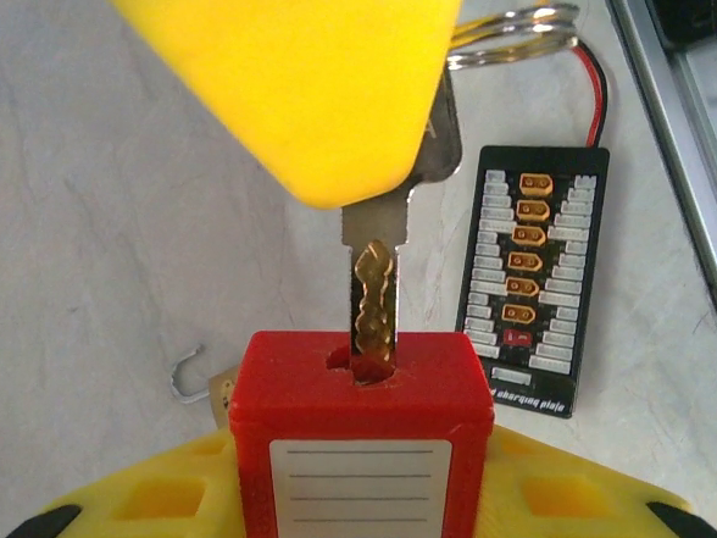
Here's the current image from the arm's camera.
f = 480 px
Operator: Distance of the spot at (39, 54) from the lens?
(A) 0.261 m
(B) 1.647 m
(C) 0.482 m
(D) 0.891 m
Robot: (C) 0.482 m
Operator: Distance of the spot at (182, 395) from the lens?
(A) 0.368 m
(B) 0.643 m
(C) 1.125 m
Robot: (A) 0.368 m
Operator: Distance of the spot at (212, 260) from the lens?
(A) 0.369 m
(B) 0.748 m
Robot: (A) 0.369 m
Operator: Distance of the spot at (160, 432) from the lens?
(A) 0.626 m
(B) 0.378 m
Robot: (B) 0.378 m
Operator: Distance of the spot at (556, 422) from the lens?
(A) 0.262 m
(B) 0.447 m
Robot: (A) 0.262 m
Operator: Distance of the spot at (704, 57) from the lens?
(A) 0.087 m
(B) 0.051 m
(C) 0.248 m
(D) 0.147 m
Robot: (C) 0.248 m
